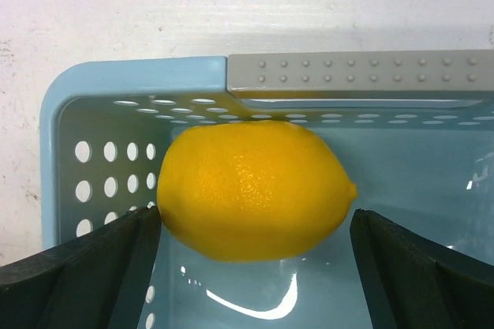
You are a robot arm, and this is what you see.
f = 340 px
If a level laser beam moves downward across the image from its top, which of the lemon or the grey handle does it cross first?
the grey handle

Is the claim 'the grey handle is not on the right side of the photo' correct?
no

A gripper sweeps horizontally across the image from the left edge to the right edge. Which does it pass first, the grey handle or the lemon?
the lemon

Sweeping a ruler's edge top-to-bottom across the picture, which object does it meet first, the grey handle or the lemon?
the grey handle

